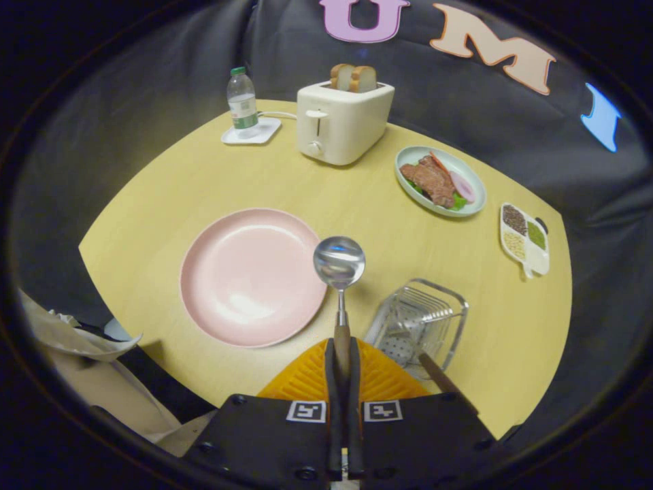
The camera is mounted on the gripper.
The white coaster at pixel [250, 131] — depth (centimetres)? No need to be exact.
45 cm
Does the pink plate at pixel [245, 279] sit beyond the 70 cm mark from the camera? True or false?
False
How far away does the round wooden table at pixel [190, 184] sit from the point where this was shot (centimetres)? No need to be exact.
40 cm
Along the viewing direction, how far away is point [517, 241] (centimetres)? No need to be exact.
32 cm
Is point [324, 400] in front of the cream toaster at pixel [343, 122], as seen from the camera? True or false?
True
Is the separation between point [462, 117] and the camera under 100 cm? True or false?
True
